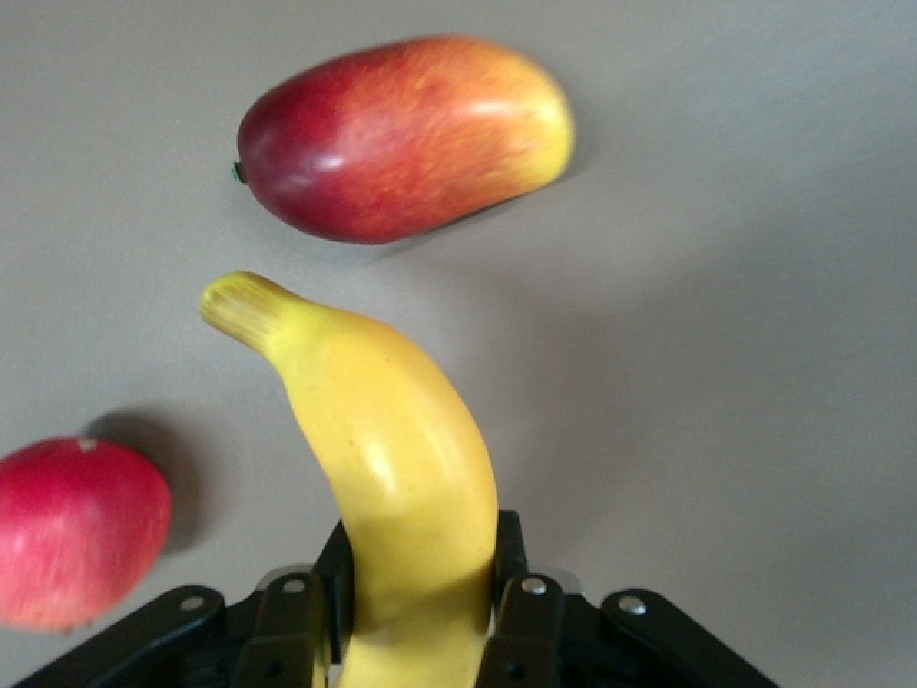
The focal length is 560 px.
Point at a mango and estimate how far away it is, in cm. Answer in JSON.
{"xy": [403, 138], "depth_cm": 18.1}
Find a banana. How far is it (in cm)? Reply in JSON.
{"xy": [389, 459], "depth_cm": 12.6}
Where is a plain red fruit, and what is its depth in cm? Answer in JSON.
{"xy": [72, 531], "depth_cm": 21.5}
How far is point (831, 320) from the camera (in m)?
0.23
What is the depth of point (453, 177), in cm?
18.9
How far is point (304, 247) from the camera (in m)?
0.25
